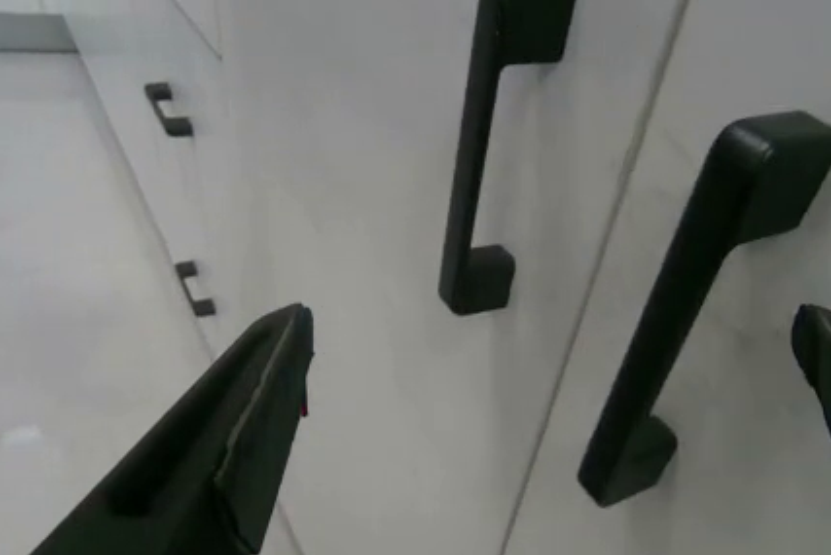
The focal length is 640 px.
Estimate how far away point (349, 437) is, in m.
0.43
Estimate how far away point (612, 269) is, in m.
0.18
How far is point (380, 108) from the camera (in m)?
0.28
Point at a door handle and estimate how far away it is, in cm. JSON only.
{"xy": [773, 150], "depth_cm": 11.2}
